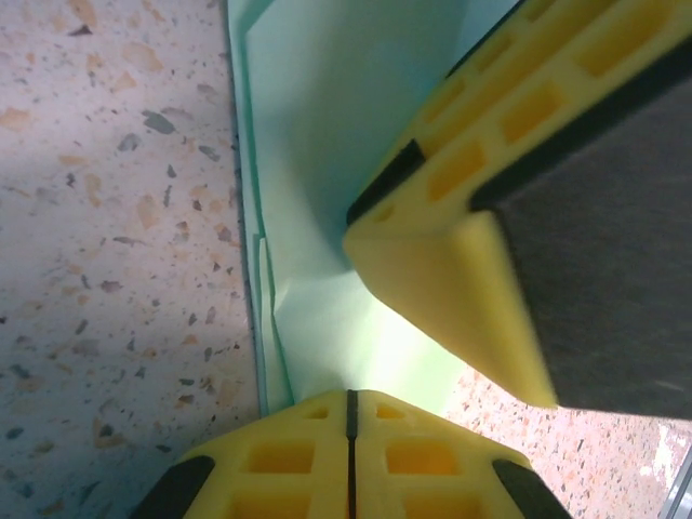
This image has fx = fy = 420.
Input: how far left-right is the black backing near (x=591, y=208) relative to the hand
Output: Right by 0.9 in
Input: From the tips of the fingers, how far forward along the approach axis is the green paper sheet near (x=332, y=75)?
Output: 1.2 in
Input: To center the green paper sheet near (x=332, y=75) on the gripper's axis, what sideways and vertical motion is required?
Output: Left by 0.2 in, up by 2.6 in
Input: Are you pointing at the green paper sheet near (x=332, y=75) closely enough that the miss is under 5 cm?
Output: No
